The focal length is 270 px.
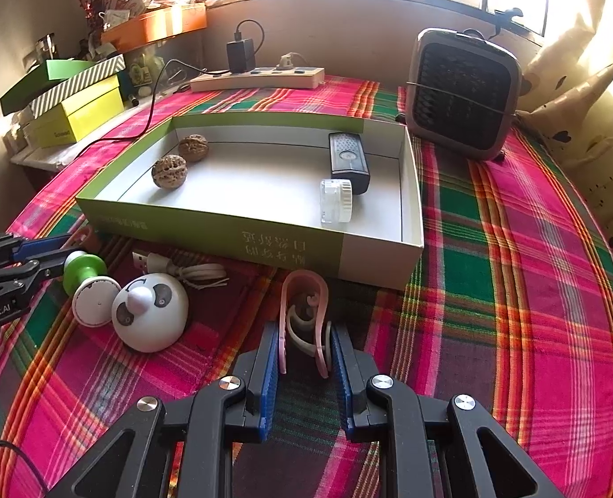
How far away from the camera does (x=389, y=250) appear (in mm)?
118

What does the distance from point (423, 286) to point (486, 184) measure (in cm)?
15.1

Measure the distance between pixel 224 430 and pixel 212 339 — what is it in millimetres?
72

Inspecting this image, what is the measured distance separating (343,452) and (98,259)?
170 millimetres

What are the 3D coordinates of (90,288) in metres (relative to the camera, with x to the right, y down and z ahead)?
(-0.114, 0.019, 0.110)

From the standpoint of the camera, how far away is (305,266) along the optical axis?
14.4 centimetres

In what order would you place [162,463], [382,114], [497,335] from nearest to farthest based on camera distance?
[162,463]
[497,335]
[382,114]

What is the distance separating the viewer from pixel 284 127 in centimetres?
23.5

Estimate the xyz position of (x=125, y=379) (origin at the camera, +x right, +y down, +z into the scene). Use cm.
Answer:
(-9.4, 6.7, 10.7)

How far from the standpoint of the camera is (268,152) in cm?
23.8

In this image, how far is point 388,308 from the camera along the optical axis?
0.14 meters

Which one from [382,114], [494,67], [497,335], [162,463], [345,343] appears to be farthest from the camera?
[382,114]

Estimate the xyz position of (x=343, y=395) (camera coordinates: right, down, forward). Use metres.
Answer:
(0.012, 0.045, 0.075)

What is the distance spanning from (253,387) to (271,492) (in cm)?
5.7

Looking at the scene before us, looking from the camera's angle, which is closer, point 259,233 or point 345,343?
point 345,343

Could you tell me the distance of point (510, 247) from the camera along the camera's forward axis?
16.3 centimetres

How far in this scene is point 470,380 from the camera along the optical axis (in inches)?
4.21

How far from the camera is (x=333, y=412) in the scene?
0.336 feet

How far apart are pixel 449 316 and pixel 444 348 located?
0.02 m

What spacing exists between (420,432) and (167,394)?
111mm

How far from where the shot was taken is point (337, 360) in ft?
0.30

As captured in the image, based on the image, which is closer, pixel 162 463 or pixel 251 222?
pixel 162 463

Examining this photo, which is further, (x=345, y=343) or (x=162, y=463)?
(x=345, y=343)
